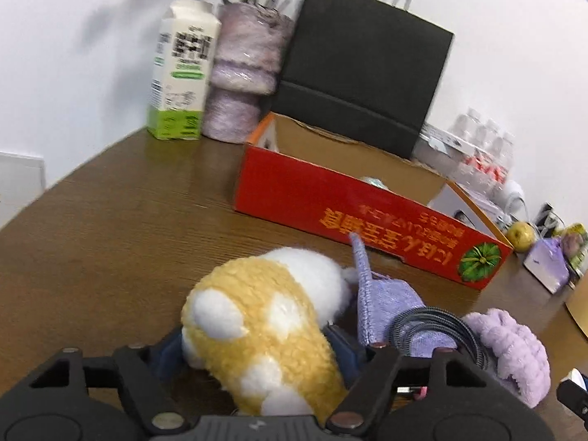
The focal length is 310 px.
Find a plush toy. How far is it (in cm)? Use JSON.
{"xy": [260, 323], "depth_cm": 11.7}
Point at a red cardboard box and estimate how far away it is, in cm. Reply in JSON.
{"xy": [342, 204], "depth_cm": 27.8}
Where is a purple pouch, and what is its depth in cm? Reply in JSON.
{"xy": [379, 299], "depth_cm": 23.5}
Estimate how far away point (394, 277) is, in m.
0.279
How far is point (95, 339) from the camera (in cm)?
15.4
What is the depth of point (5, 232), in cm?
19.6
